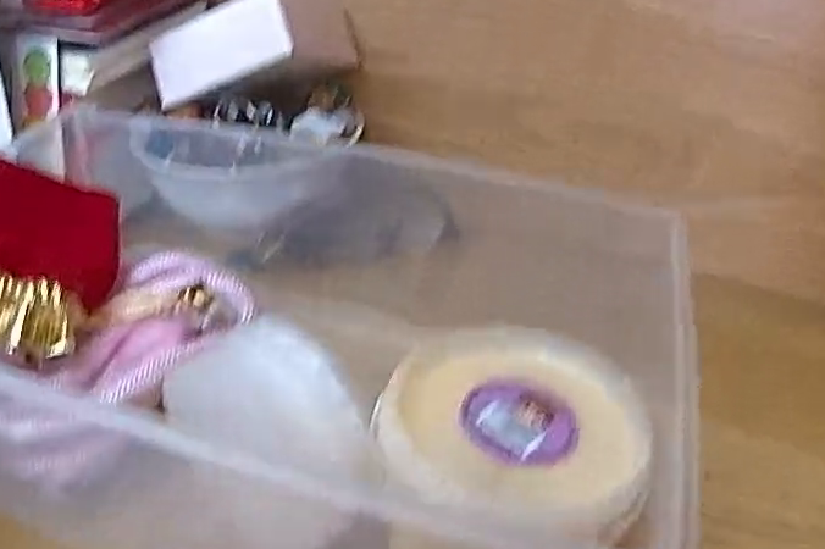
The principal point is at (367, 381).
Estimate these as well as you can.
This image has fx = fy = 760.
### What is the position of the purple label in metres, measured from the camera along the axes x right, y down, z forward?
(0.039, 0.012, 0.176)

